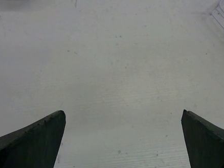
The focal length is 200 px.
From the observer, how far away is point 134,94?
0.344 meters

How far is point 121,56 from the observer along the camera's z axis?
35.5 cm

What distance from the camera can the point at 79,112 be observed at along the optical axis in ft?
1.085

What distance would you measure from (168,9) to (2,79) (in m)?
0.316

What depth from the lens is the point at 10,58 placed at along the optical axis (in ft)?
1.111

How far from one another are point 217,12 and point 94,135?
0.342 meters

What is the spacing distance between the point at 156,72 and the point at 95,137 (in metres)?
0.154

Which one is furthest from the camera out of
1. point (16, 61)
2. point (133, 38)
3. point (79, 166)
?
point (133, 38)

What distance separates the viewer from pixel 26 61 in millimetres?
340

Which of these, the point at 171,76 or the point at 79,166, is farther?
the point at 171,76

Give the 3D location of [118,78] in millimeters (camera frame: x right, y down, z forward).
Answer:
(12, -9, 347)

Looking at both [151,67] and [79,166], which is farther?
[151,67]

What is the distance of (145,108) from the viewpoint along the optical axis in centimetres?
34.1

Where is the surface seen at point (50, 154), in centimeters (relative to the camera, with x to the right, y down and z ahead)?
(-3.8, 4.4, 12.7)

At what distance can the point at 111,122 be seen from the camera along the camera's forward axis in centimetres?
33.2

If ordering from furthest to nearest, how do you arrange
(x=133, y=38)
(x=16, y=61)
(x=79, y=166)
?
(x=133, y=38) → (x=16, y=61) → (x=79, y=166)

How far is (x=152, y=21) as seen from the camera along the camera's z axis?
373mm

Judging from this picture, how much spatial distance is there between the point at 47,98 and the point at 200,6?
1.115 ft

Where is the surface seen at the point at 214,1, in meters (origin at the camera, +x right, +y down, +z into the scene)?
(0.211, -0.172, 0.397)

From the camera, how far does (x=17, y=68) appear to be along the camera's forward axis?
0.336 meters

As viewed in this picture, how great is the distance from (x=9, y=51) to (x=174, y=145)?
316 mm

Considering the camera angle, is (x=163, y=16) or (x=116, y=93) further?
(x=163, y=16)

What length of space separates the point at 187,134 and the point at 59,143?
0.089 meters
